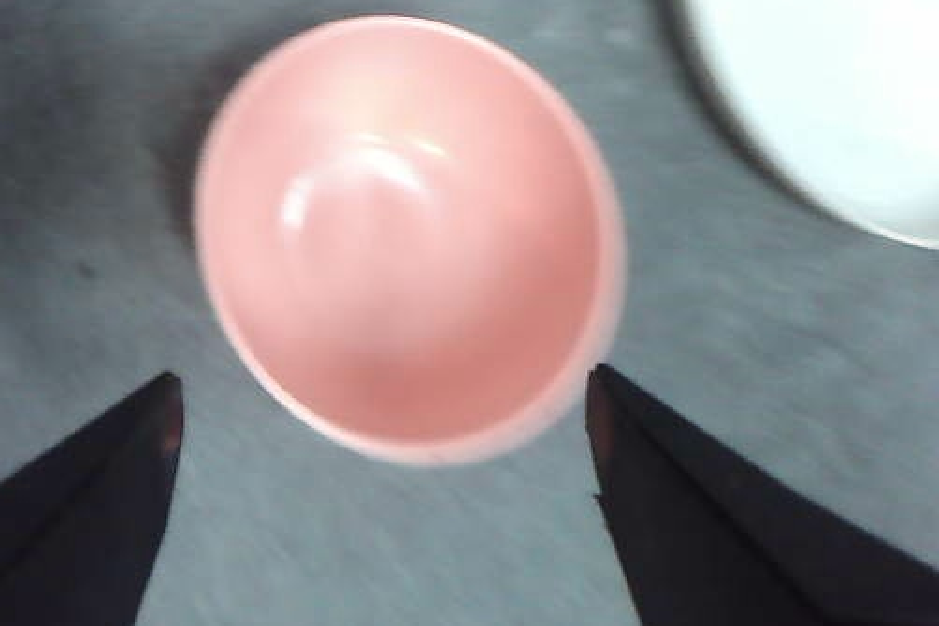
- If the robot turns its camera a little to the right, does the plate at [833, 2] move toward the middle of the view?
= yes
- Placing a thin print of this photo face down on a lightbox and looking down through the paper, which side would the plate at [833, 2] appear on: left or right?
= left
